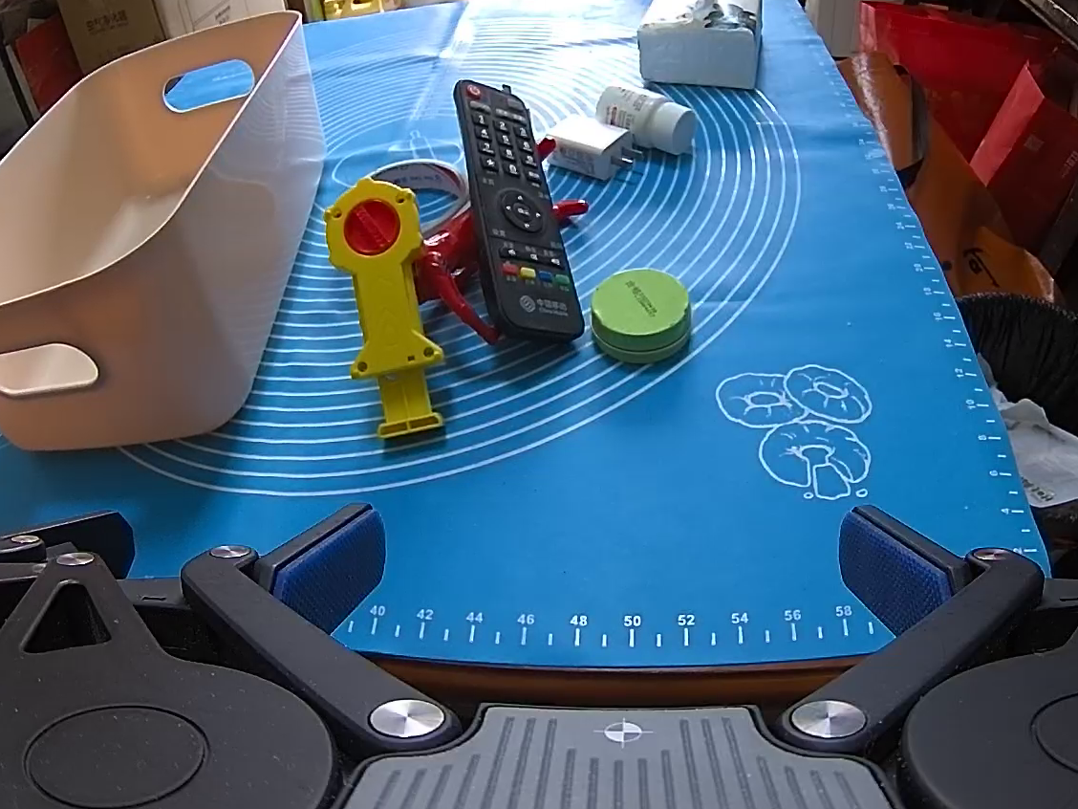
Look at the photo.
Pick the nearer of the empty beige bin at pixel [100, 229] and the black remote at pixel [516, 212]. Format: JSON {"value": "black remote"}
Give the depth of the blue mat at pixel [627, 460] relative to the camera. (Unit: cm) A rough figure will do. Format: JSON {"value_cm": 29}
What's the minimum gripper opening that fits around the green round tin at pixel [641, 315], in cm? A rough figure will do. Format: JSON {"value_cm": 5}
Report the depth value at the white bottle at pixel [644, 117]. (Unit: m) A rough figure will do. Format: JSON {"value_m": 0.44}
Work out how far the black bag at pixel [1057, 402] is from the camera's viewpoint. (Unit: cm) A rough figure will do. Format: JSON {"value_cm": 61}
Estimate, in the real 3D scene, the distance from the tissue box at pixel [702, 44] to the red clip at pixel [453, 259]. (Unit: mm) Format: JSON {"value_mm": 277}
